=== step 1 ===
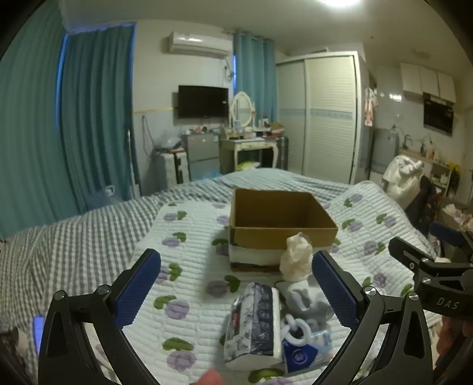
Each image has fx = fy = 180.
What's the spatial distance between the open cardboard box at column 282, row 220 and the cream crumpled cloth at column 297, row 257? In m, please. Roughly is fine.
0.2
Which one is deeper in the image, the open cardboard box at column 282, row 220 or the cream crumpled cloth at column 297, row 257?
open cardboard box
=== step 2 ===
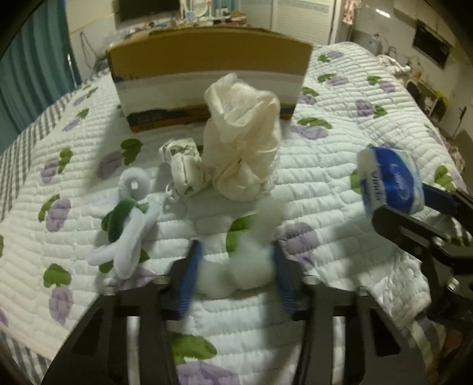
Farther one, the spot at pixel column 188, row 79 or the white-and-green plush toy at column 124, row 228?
spot at pixel column 188, row 79
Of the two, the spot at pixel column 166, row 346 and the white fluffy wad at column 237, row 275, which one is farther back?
white fluffy wad at column 237, row 275
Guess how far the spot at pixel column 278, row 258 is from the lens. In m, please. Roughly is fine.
0.1
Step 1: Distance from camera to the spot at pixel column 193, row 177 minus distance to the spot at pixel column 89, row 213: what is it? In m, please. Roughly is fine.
1.5
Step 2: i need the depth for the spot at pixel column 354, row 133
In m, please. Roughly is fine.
0.2
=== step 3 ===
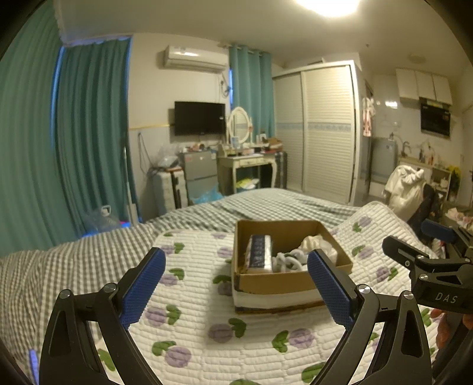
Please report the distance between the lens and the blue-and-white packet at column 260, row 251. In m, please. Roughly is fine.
0.3
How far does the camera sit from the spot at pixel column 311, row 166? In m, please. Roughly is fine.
2.5
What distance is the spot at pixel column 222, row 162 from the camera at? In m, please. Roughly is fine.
2.3
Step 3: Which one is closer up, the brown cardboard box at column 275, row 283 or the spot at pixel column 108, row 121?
brown cardboard box at column 275, row 283
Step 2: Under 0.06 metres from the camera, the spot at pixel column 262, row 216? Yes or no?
no
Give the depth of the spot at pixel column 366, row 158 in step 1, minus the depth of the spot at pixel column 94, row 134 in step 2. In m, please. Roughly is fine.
2.1
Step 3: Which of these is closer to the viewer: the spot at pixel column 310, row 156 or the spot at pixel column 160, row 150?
spot at pixel column 160, row 150
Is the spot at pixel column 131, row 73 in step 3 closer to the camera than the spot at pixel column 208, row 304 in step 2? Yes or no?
no
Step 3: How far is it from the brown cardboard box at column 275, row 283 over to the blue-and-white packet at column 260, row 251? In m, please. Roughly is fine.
0.1
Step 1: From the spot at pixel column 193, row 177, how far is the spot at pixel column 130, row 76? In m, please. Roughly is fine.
1.5
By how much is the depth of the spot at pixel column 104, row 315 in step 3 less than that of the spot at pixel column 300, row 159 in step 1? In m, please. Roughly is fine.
2.6
